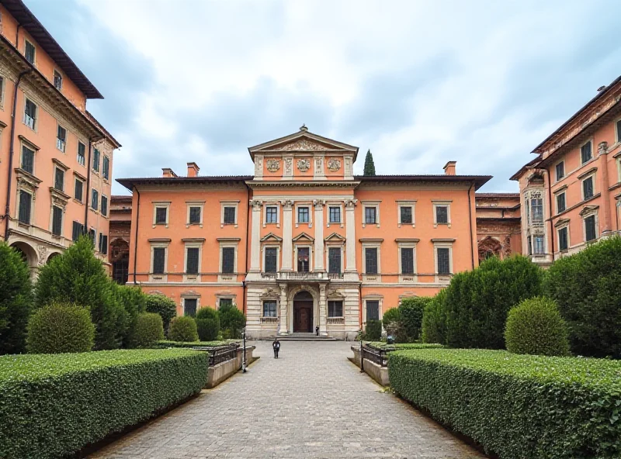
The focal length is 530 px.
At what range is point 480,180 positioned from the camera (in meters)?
45.7

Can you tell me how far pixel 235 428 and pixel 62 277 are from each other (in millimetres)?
8269

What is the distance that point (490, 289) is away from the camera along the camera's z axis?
15.8 m

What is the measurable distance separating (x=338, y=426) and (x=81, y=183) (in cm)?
3163

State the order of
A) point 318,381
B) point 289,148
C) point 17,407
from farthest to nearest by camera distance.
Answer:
point 289,148, point 318,381, point 17,407

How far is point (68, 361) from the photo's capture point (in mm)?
8648

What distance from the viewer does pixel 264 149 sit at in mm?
45469

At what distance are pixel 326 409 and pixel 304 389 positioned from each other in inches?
137

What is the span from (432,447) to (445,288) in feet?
35.4

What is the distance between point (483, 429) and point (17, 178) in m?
27.9

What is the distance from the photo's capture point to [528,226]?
46875 millimetres

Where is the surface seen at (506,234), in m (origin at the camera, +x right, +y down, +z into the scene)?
(19.68, 0.51, 53.34)

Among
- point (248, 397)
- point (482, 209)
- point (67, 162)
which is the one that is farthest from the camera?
point (482, 209)

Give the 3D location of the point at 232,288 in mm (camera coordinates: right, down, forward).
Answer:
(-6604, 5027, 44969)

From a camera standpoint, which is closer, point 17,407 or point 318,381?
point 17,407

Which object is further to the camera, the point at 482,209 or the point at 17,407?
the point at 482,209

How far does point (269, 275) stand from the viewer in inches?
1741

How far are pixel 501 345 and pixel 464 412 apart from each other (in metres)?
8.11

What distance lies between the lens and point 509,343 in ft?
41.2

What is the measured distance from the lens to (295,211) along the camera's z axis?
45344mm

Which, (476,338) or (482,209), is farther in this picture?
(482,209)

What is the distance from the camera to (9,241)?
88.4ft

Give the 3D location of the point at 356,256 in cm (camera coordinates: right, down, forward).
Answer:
(393, 228, 4516)
